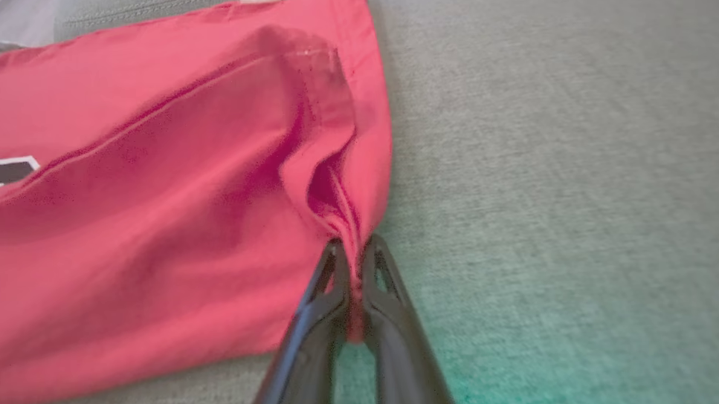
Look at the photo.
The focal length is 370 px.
Identify whichever of the point at (x=408, y=31) and the hem at (x=350, y=247) lies farther from the camera.
Answer:
point at (x=408, y=31)
Identify whichever of the point at (x=160, y=113) and the point at (x=230, y=402) lies farther from the camera.
Answer:
point at (x=160, y=113)
Identify whichever of the point at (x=291, y=212) and the point at (x=47, y=125) lies farther from the camera.
Answer:
point at (x=47, y=125)
how far away is the point at (x=254, y=223) from the camera in this shot
Give it in cm.
Answer:
11.2
